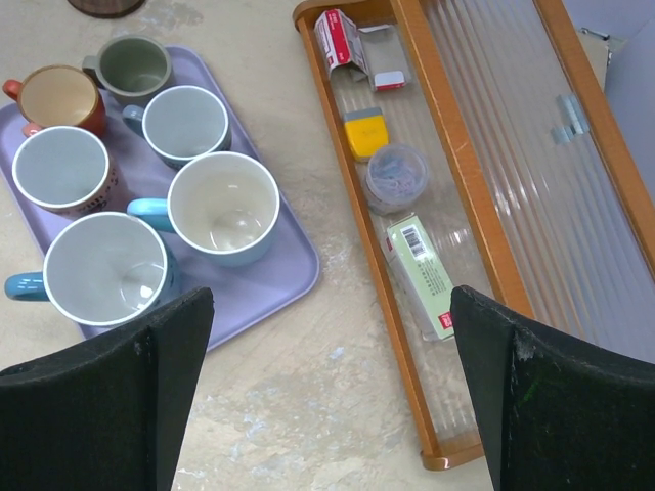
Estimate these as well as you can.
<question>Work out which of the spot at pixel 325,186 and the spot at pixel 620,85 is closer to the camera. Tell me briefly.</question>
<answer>That would be the spot at pixel 325,186.</answer>
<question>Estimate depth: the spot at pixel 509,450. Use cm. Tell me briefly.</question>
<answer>About 10.1cm from the camera.</answer>
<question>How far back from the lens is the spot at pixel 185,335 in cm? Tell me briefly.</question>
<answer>Somewhere near 12.3cm.</answer>
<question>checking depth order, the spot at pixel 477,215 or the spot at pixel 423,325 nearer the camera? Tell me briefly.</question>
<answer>The spot at pixel 477,215 is closer to the camera.</answer>
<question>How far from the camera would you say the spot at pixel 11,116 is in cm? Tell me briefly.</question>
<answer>It's roughly 39.3cm from the lens.</answer>
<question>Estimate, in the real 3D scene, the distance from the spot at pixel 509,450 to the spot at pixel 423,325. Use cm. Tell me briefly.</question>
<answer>My estimate is 28.2cm.</answer>
